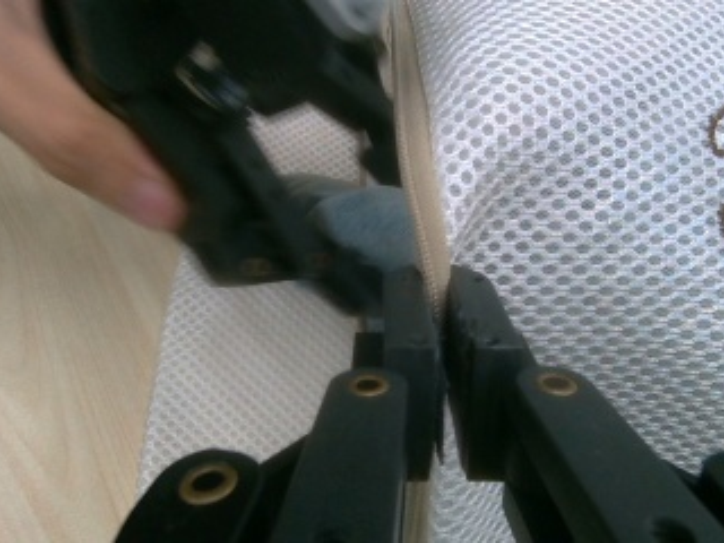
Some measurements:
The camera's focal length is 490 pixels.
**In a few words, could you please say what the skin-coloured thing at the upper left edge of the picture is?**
Part of a person's hand

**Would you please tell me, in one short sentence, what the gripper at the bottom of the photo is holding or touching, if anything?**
The gripper appears to be pinching the beige edging of the white mesh item.

**Estimate depth: the bag at pixel (612,204). Roughly is fine.**
Its depth is about 5 in.

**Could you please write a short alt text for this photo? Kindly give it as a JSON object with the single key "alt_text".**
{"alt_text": "Black gripper jaws at the beige edge of a white mesh item, with a hand and a second black device at the upper left and a light wood-look surface beneath."}

